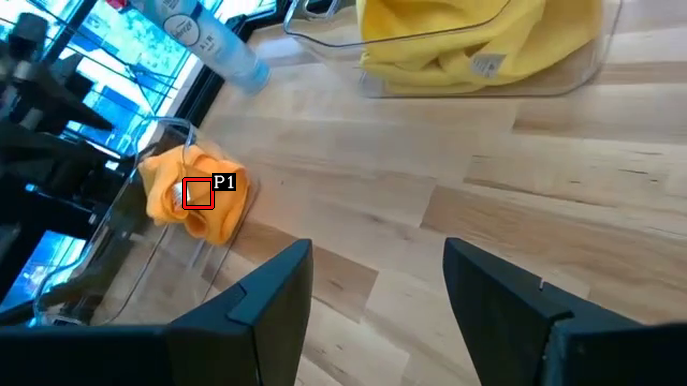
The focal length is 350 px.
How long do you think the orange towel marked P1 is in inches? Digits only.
5.3
